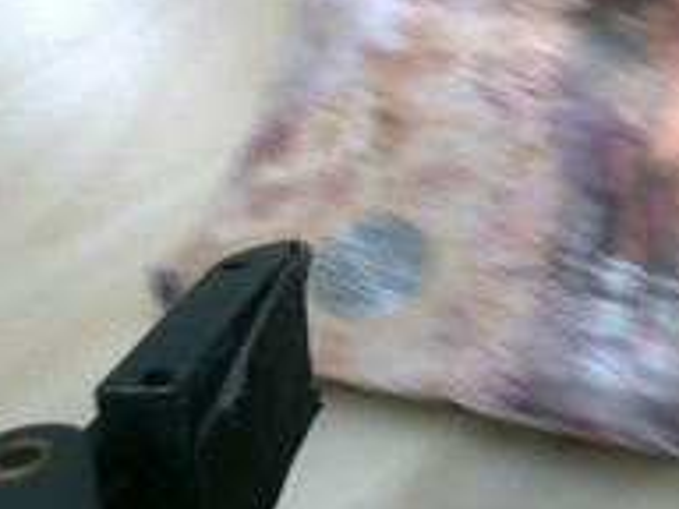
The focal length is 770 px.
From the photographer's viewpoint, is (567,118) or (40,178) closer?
(567,118)

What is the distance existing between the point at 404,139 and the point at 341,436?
0.07 m

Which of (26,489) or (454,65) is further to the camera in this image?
(454,65)

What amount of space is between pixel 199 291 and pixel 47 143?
12.7cm

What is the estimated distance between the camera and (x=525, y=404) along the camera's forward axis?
0.446 feet

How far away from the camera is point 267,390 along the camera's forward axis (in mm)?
84

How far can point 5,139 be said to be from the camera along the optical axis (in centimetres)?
20.3

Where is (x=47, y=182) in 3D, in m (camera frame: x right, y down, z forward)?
(-0.065, -0.017, 0.192)

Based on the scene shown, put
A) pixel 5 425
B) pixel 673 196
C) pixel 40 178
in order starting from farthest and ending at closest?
pixel 40 178
pixel 5 425
pixel 673 196

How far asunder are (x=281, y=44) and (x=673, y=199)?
0.10m

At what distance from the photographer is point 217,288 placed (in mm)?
88

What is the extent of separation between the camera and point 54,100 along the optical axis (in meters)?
0.20

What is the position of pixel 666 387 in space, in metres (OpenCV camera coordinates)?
(0.058, 0.024, 0.130)

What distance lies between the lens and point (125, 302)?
0.17 metres

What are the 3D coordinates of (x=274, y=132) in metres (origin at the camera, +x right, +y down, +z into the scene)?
(-0.014, -0.028, 0.182)

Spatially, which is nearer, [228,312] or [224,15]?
[228,312]

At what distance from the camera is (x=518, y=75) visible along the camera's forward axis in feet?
0.56

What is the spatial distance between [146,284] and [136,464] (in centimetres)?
10.4

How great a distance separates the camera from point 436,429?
0.456ft

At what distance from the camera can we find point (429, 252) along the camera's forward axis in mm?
156

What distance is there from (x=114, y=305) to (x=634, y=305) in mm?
106

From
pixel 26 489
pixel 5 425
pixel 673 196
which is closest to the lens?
pixel 26 489

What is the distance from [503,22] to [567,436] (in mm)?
97
